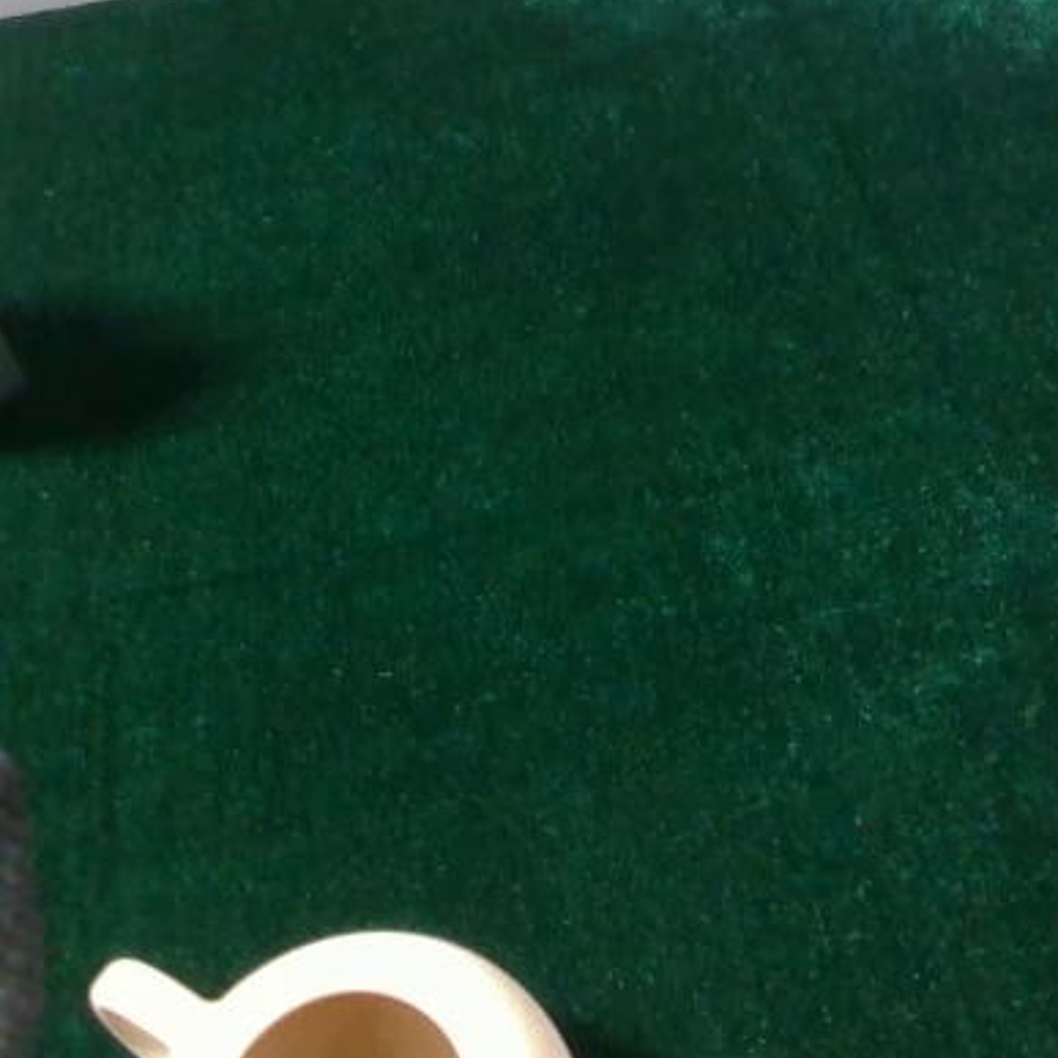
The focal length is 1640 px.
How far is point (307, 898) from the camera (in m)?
0.40
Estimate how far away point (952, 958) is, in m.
0.38
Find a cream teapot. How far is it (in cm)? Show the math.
Pixel: (343, 1026)
Endpoints: (91, 1003), (531, 1003)
Span in the image = 531 - 91 = 440 px
Physical span ~ 9.0 cm
Depth = focal length * physical span / span in the image = 1640 * 9.0 / 440 = 33.5 cm
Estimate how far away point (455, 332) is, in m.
0.52
